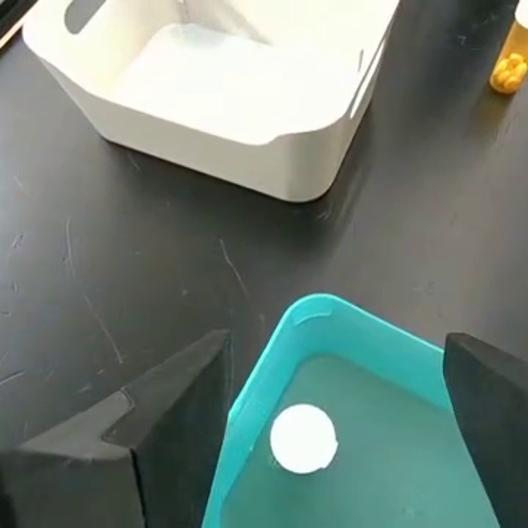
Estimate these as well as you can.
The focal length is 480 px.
(1) Would sliding the bottle @ (517,60) a little leftward in the image bring it nearer to the white cap @ (304,445)?
Solution: Yes
(2) A tight bounding box around the bottle @ (517,60) must grow to also include the white cap @ (304,445). Which side edge has to be pushed outward, the left or right one?
Solution: Left
